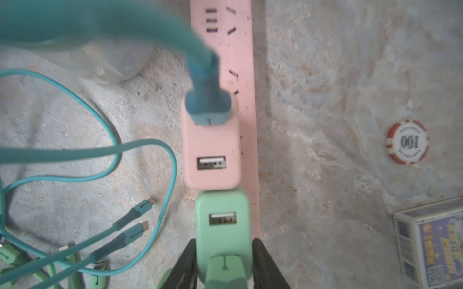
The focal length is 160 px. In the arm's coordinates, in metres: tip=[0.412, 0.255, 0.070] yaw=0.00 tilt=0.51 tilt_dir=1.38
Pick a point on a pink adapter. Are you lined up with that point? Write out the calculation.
Pink adapter: pixel (211, 150)
Going straight down, the gripper lands at: (225, 246)
Offset right in the picture ≈ -0.009 m
Offset up in the picture ≈ 0.051 m
Picture right, in the arm's axes = (cos(yaw), sin(yaw)) = (cos(0.00), sin(0.00)) = (1.000, 0.000)
Picture up, in the arm's axes = (-sin(yaw), cos(yaw)) = (0.000, 1.000)
Move = offset right × picture right + offset up × picture up = -0.009 × (1.000, 0.000) + 0.051 × (0.000, 1.000) = (-0.009, 0.051) m
New position = tip + move = (0.412, 0.255) + (-0.009, 0.051) = (0.403, 0.306) m
Distance to move = √((-0.009)² + 0.051²) = 0.052 m
Lined up (within 0.02 m)? 0.052 ≥ 0.02, so no
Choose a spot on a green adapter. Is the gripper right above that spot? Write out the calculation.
Green adapter: pixel (223, 220)
Going straight down, the gripper lands at: (225, 246)
Offset right in the picture ≈ -0.003 m
Offset up in the picture ≈ 0.021 m
Picture right, in the arm's axes = (cos(yaw), sin(yaw)) = (cos(0.00), sin(0.00)) = (1.000, 0.000)
Picture up, in the arm's axes = (-sin(yaw), cos(yaw)) = (0.000, 1.000)
Move = offset right × picture right + offset up × picture up = -0.003 × (1.000, 0.000) + 0.021 × (0.000, 1.000) = (-0.003, 0.021) m
New position = tip + move = (0.412, 0.255) + (-0.003, 0.021) = (0.409, 0.276) m
Distance to move = √((-0.003)² + 0.021²) = 0.021 m
Lined up (within 0.02 m)? 0.021 ≥ 0.02, so no
